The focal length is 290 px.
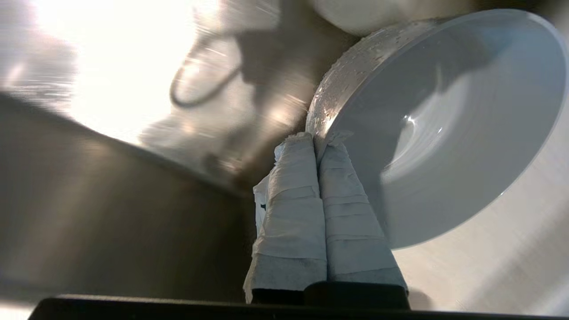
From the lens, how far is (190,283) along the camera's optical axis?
0.898ft

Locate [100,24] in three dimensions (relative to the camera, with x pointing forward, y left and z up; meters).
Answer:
(0.276, 0.182, 0.136)

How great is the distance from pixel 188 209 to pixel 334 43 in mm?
258

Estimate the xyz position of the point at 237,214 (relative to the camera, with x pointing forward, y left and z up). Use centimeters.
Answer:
(36.1, 6.1, -6.7)

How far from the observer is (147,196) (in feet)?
1.037

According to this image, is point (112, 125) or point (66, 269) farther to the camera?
point (112, 125)

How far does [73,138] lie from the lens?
1.008 ft

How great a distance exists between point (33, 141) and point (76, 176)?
5.4 centimetres

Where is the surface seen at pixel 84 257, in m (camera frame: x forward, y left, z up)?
(0.247, 0.176, -0.083)

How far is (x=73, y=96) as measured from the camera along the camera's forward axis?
0.971ft

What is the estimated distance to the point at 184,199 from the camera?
1.106 ft

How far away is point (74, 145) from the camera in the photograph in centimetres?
30.5

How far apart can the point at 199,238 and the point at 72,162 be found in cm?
15.5

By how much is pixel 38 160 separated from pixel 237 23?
0.244 metres

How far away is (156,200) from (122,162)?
0.061m

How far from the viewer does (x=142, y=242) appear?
28.0 cm

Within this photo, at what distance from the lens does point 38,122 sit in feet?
0.959

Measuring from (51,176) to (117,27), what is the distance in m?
0.161

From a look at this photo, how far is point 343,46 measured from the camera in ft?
1.093
